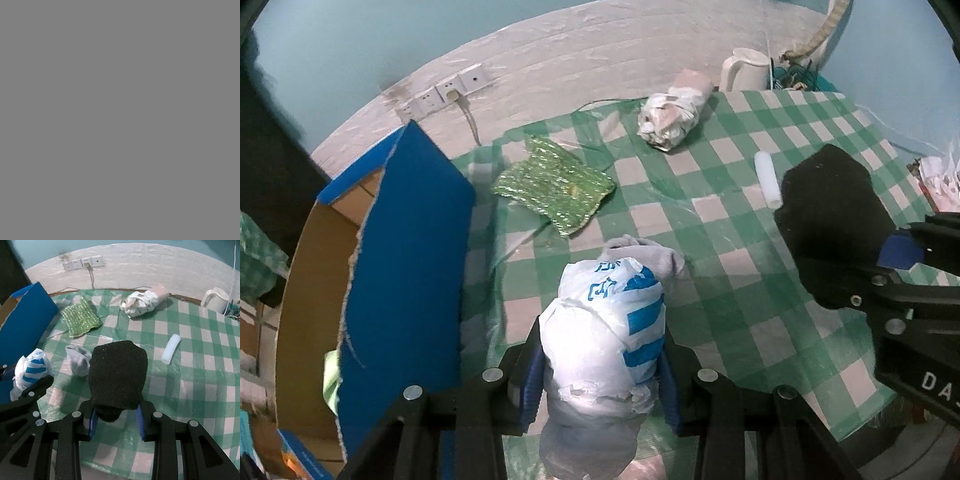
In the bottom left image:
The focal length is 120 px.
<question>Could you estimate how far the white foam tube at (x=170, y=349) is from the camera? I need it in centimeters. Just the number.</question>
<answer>22.8</answer>
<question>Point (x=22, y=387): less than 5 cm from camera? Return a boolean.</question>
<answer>False</answer>
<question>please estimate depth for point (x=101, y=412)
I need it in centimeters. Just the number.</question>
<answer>8.6</answer>
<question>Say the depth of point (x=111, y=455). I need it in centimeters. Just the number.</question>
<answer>15.5</answer>
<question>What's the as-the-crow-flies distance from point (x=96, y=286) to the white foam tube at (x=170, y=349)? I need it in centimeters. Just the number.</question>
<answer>90.3</answer>
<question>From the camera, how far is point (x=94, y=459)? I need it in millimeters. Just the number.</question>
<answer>152</answer>
